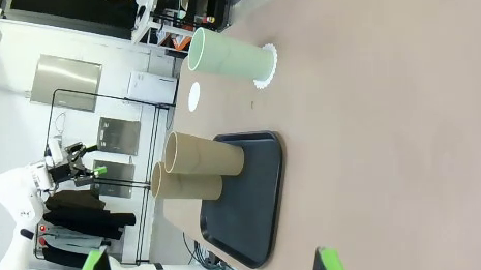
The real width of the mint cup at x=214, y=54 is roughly 71 millimeters.
